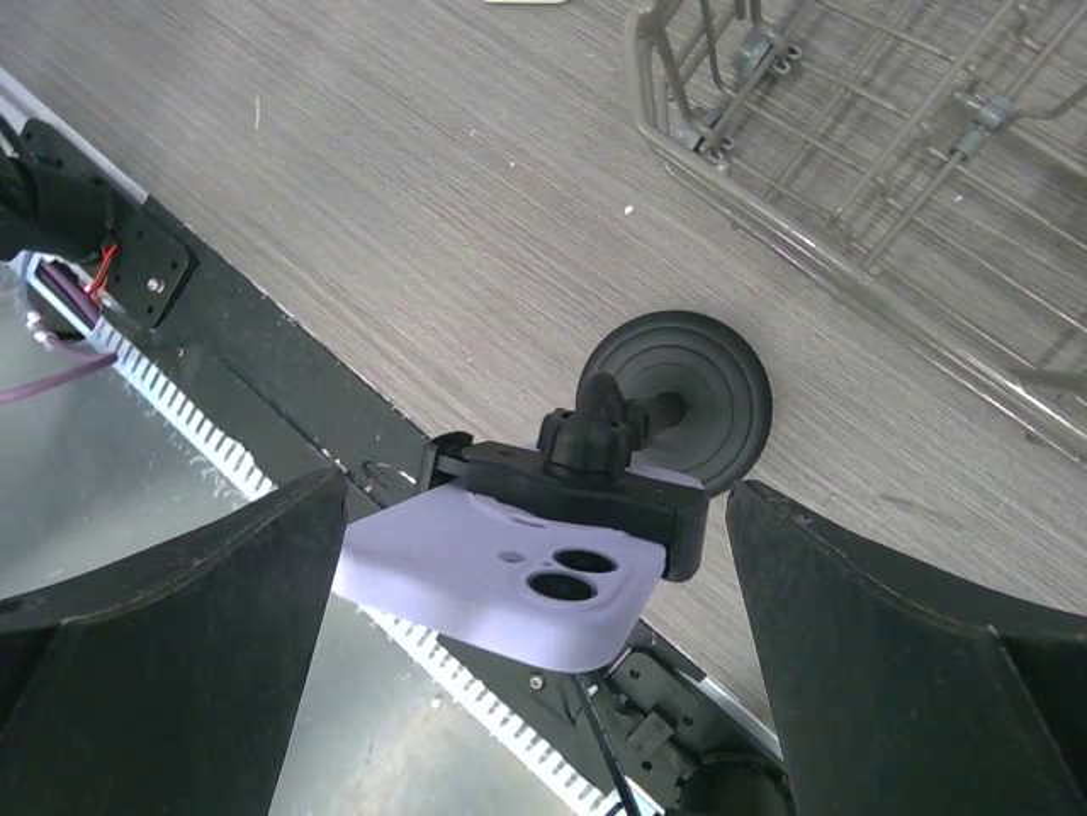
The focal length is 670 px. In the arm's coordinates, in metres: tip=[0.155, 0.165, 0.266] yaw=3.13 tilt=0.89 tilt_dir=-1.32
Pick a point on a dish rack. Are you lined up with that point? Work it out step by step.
Dish rack: at (895, 143)
Spot straight below the gripper: (586, 465)
Gap right in the picture ≈ 0.115 m
Gap up in the picture ≈ 0.153 m
Picture right, in the arm's axes = (cos(yaw), sin(yaw)) = (cos(3.13), sin(3.13)) = (-1.000, 0.012)
Picture up, in the arm's axes = (-sin(yaw), cos(yaw)) = (-0.012, -1.000)
Move = gap right × picture right + gap up × picture up = 0.115 × (-1.000, 0.012) + 0.153 × (-0.012, -1.000) = (-0.117, -0.152) m
New position = tip + move = (0.155, 0.165) + (-0.117, -0.152) = (0.038, 0.013) m
Length of the move = √((-0.117)² + (-0.152)²) = 0.192 m
Lined up (within 0.02 m)? 0.192 ≥ 0.02, so no
